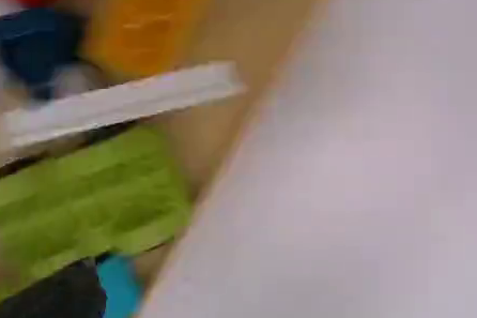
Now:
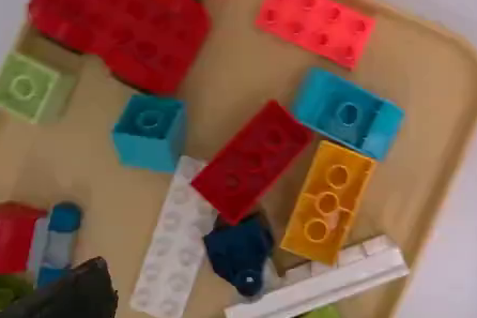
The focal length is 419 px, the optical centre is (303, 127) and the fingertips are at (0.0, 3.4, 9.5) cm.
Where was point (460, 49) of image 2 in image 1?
out of view
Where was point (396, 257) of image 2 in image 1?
[222, 73]
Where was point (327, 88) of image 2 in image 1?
out of view
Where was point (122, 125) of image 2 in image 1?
out of view
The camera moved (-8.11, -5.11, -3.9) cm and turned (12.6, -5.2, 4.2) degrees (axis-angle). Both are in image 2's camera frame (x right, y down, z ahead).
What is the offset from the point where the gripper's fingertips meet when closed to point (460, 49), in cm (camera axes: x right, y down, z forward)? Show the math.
Same point in image 1: out of view, so can't triangulate
Depth ≈ 25.1 cm
Right of the camera = (x − centre x) × depth / focal length = (460 − 303) × 25.1 / 419 = 9.4 cm
Down from the camera = (y − centre y) × depth / focal length = (49 − 127) × 25.1 / 419 = -4.7 cm
Offset = (right, down, depth) − fingertips = (9.4, -4.7, 25.1) − (0.0, 3.4, 9.5) = (9.4, -8.1, 15.6) cm
Is that point where the fingertips would close? no
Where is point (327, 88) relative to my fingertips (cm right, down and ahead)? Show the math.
Same point in image 1: out of view, so can't triangulate
Depth ≈ 23.4 cm
Right of the camera = (x − centre x) × depth / focal length = (327 − 303) × 23.4 / 419 = 1.3 cm
Down from the camera = (y − centre y) × depth / focal length = (88 − 127) × 23.4 / 419 = -2.2 cm
Offset = (right, down, depth) − fingertips = (1.3, -2.2, 23.4) − (0.0, 3.4, 9.5) = (1.3, -5.6, 13.9) cm
Is that point where the fingertips would close? no
